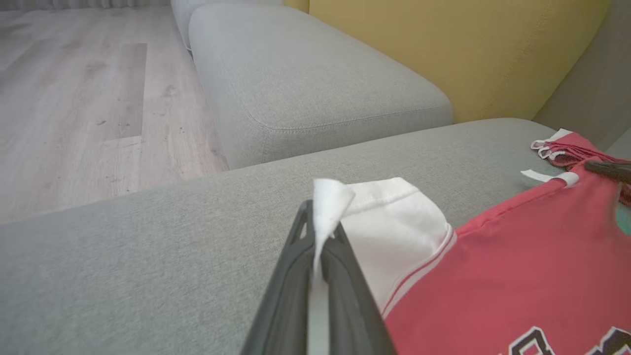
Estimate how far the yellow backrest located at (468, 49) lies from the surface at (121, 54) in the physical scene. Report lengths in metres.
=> around 1.882 m
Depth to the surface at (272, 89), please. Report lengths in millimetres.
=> around 495 mm
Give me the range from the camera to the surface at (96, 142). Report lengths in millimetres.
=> around 849 mm
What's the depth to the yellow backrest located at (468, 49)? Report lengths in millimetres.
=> around 597 mm
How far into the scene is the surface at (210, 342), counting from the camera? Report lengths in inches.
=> around 6.1 in
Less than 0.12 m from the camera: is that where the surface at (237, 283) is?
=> no
